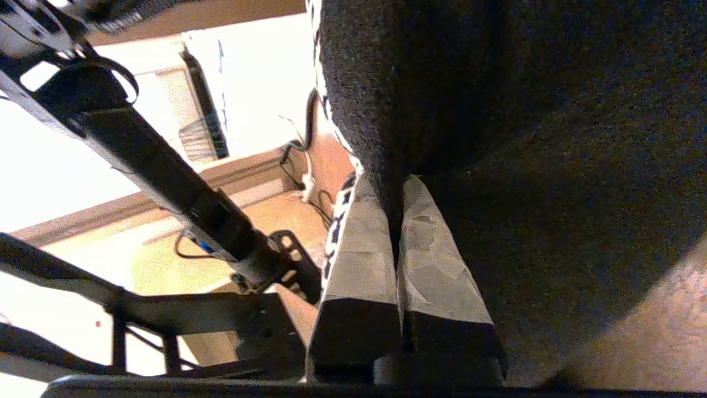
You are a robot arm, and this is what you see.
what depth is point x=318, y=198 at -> Point x=318, y=198 sits about 142.3 cm away.
